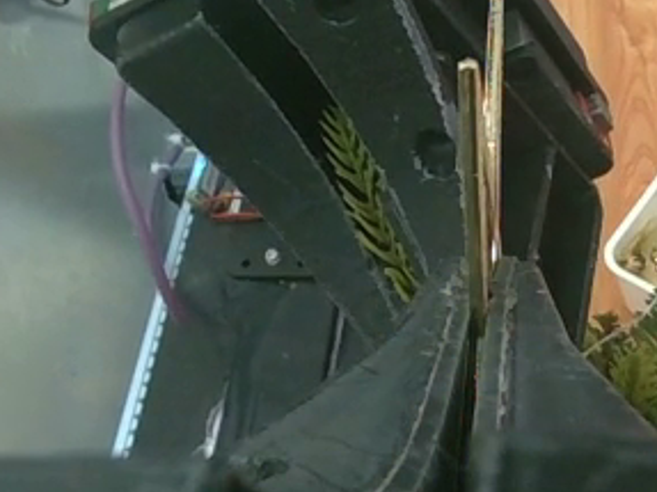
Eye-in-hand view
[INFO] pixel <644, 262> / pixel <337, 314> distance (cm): 21.0
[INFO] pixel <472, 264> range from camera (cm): 13.7
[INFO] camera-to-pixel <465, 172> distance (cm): 14.8
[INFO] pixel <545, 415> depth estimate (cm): 8.7
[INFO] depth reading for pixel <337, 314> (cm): 67.2
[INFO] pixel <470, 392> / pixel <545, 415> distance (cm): 1.2
